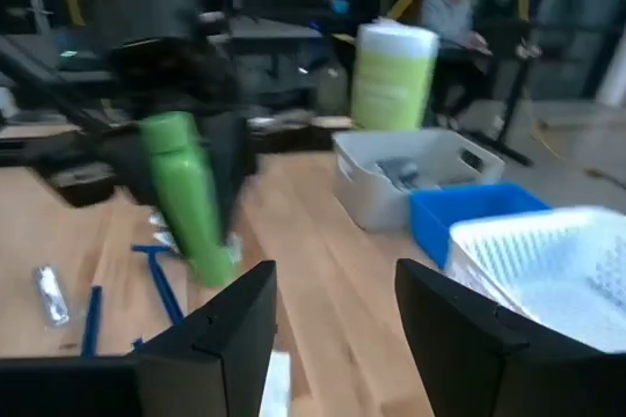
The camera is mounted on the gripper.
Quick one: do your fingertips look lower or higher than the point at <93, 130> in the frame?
lower

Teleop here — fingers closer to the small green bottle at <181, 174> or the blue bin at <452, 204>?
small green bottle

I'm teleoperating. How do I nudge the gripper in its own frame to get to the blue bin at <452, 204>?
16.7 cm right, 10.1 cm down and 33.4 cm forward

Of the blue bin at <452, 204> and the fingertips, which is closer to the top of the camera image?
the blue bin at <452, 204>

